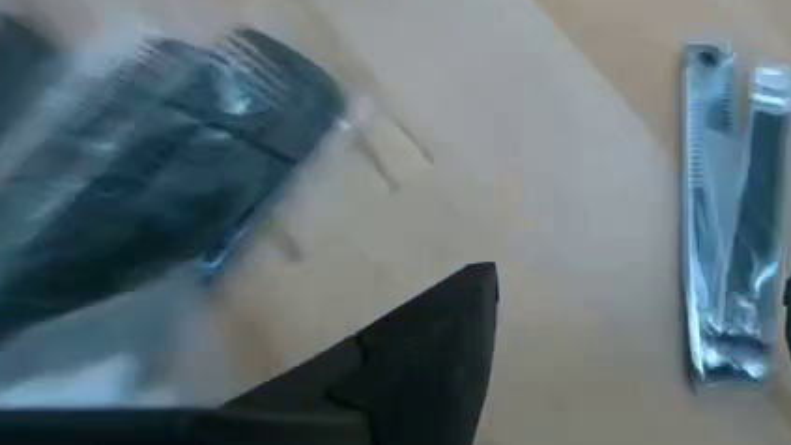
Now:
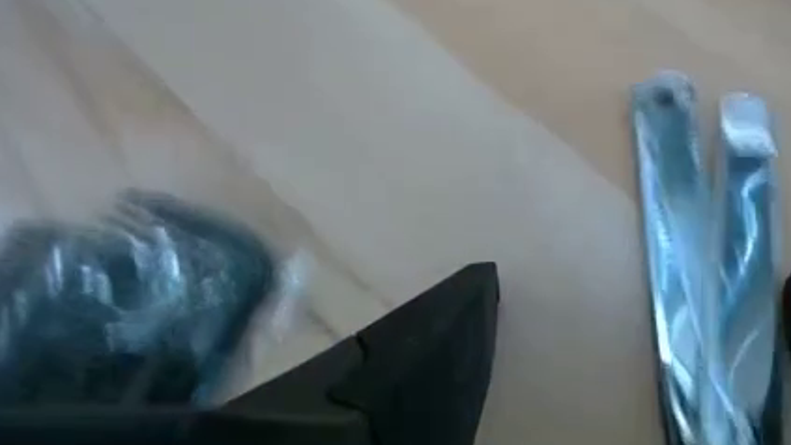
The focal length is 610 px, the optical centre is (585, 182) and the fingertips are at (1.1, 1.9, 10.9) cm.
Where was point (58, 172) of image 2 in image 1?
[186, 3]
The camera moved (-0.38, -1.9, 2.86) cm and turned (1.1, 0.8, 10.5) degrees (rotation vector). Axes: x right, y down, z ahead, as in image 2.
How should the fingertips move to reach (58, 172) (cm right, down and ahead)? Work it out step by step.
Match in image 1: (186, 3)
Lens distortion: small
With the camera's turn undone = (186, 3) rotated by (-1.1, -0.8, -10.5) degrees = (150, 91)
Shift in x = 150 - 58 = 92 px
Pixels from centre = 150 - 585 = -435 px
Depth = (focal length × move right - pixels from centre × move ahead) / shift = (610 × (-0.38) - (-435) × 2.86) / 92 = (-231.8 - (-1244.1)) / 92 = 1012.3 / 92 = 11.0 cm
Right of the camera = (x - centre x) × depth / focal length = (58 - 585) × 11.0 / 610 = -9.5 cm
Down from the camera = (y - centre y) × depth / focal length = (172 - 182) × 11.0 / 610 = -0.2 cm
Offset = (right, down, depth) - fingertips = (-9.5, -0.2, 11.0) - (1.1, 1.9, 10.9) = (-10.6, -2.1, 0.1) cm
Would the fingertips close on that exact spot? no
